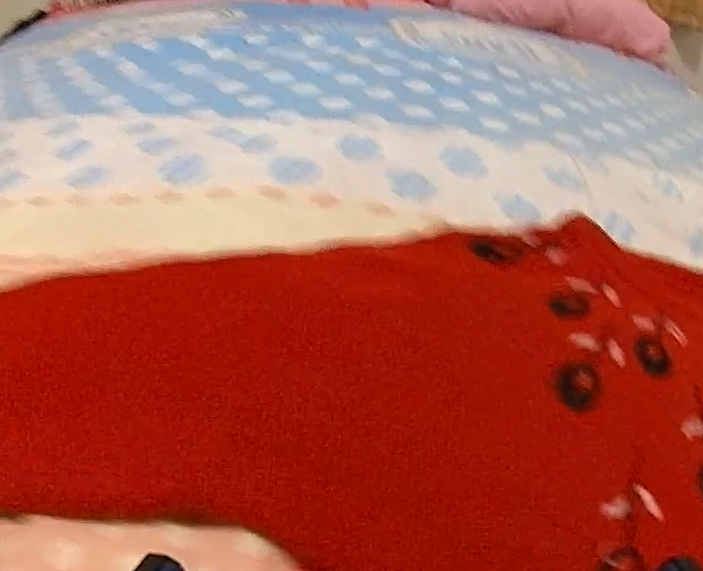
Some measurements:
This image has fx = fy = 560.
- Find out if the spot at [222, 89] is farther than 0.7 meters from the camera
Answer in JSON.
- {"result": false}
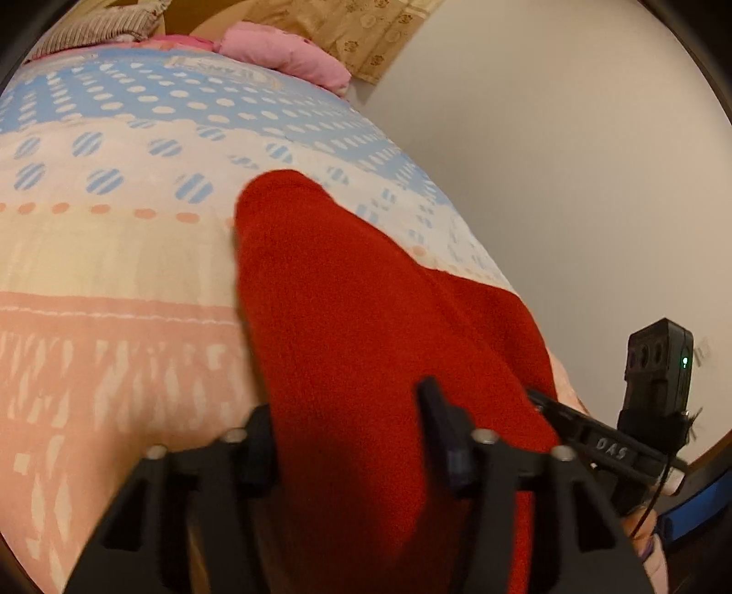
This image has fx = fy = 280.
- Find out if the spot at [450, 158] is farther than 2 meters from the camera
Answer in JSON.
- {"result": false}
